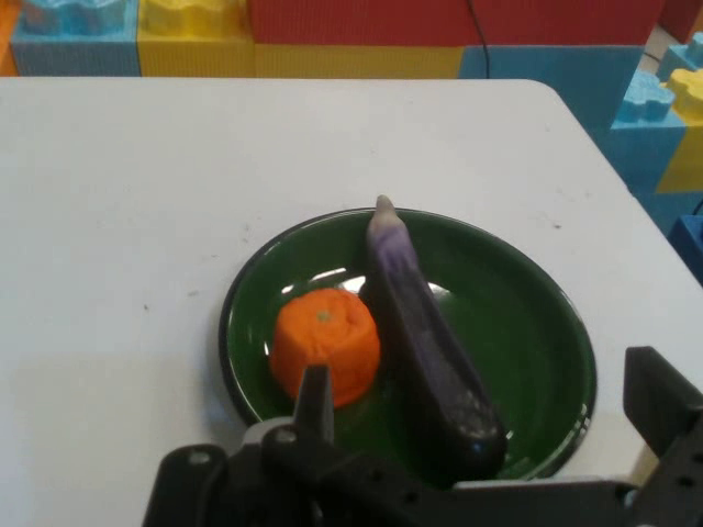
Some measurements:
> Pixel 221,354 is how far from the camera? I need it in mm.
Approx. 374 millimeters.
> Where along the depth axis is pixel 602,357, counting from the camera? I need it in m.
Approx. 0.443 meters.
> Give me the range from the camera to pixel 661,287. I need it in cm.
Approx. 49.8 centimeters.
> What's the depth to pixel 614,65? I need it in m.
Approx. 1.027 meters.
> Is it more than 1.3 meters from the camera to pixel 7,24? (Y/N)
N.
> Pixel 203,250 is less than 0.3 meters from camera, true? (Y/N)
N.
